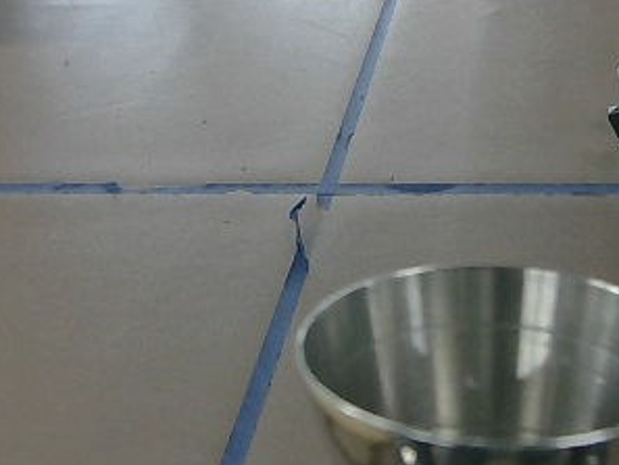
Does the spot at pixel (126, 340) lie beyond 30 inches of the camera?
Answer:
No
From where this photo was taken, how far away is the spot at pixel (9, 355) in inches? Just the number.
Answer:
19.6
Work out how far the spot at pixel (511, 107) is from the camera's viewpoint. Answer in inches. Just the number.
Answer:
24.6
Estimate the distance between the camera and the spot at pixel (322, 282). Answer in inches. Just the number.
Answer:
19.9
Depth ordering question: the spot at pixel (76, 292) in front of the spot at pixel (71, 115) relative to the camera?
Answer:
Yes
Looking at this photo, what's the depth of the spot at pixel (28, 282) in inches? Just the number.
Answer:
21.4
